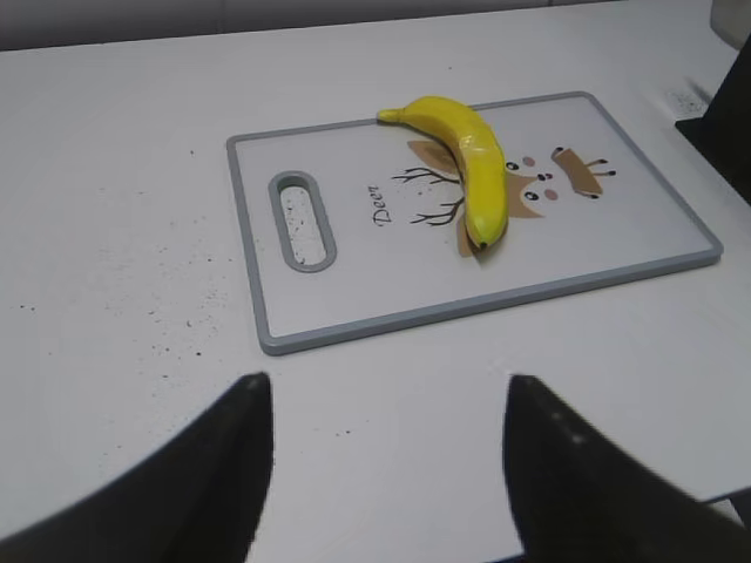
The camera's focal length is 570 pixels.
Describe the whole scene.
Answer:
A yellow banana lies on a white cutting board with a grey rim, a handle slot and a printed deer design. The board rests on a white surface with small dark specks on it. Two blurry dark gripper fingers show at the bottom, and a dark object is at the right edge.
How far across, left or right, is the board near <353, 318> from the jaws? A rough figure will do.
Answer:
For the board near <353, 318>: 22 millimeters left.
Along the approach direction, how far is the board near <353, 318> past the fingertips? A rough figure will do.
Answer:
Approx. 266 millimeters.
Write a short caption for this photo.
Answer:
Banana on a deer-print cutting board
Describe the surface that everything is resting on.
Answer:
It is a plain white, table-like surface with some small dark specks on it.
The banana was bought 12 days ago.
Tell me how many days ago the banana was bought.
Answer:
The banana was bought 12 days ago.
